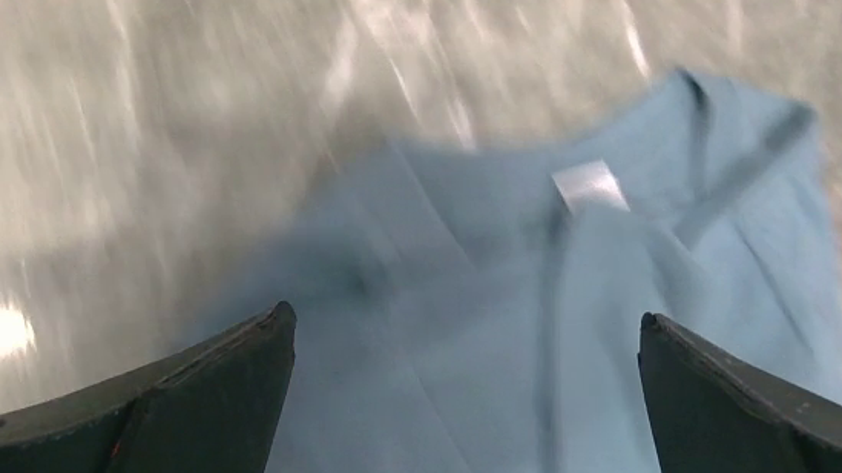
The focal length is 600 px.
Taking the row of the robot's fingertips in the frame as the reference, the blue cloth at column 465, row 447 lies below it.
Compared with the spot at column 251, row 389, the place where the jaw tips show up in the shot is higher.
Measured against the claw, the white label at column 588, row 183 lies right.
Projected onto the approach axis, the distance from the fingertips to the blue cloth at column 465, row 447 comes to 0.005 metres.
